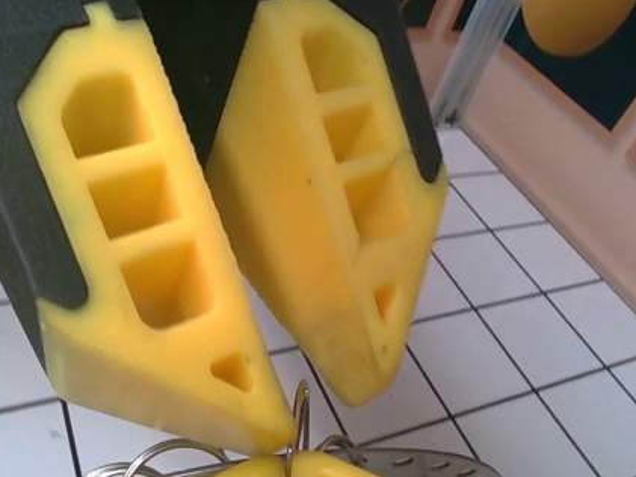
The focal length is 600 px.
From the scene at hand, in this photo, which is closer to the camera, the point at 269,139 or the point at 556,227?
the point at 269,139

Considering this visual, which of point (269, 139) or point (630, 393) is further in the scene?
point (630, 393)

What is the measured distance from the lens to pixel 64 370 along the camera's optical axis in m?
0.08

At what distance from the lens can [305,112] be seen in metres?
0.09

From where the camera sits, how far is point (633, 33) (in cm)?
70.8

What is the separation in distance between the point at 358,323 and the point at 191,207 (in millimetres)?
31

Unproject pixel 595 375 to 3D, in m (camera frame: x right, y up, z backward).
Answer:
(0.271, -0.134, -0.596)

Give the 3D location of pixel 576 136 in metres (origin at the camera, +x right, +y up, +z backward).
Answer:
(0.326, 0.128, -0.784)

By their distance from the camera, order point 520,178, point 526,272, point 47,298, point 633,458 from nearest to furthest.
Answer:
point 47,298, point 633,458, point 526,272, point 520,178

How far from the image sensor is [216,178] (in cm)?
11.8

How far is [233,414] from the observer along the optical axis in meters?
0.08

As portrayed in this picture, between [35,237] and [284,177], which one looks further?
[284,177]

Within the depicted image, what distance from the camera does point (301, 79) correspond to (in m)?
0.09

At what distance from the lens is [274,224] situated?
0.10m

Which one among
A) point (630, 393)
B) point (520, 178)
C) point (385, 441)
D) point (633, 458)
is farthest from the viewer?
point (520, 178)

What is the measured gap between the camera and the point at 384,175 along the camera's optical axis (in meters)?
0.10

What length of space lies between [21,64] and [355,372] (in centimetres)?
6.4

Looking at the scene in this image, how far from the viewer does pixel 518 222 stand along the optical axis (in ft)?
2.48

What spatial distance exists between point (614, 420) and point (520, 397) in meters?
0.09

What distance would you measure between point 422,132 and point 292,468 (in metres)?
0.06

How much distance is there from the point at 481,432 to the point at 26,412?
1.190 ft

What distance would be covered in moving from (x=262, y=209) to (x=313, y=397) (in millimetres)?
403

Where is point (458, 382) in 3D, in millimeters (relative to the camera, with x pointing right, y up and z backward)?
(126, -130, -540)
